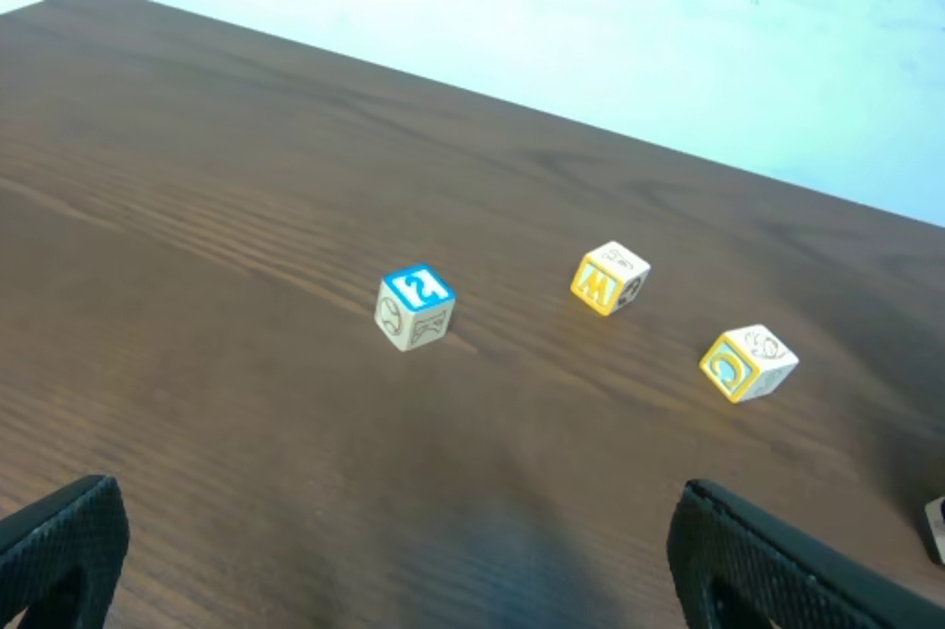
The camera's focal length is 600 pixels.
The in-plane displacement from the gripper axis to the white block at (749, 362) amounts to 189 millimetres right and 96 millimetres down.
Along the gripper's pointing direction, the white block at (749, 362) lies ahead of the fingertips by 198 millimetres.
